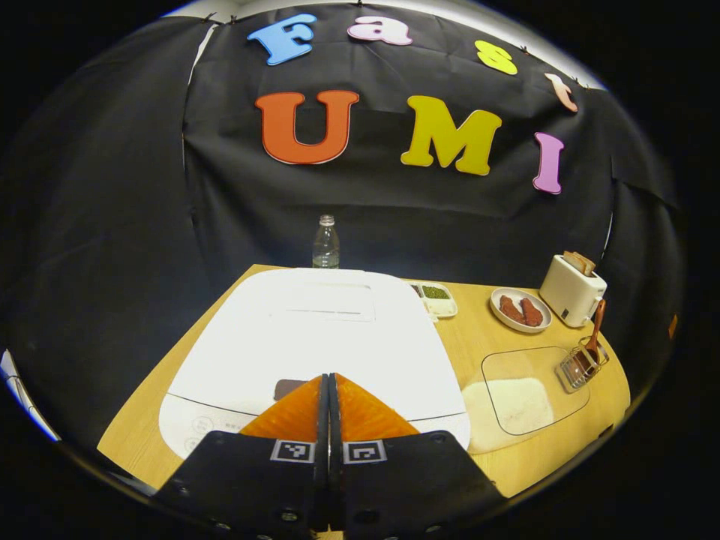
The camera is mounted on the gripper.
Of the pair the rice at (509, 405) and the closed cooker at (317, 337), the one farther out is the rice.
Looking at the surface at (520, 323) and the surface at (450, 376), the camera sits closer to the surface at (450, 376).
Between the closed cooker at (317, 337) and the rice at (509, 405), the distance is 13.2 in.
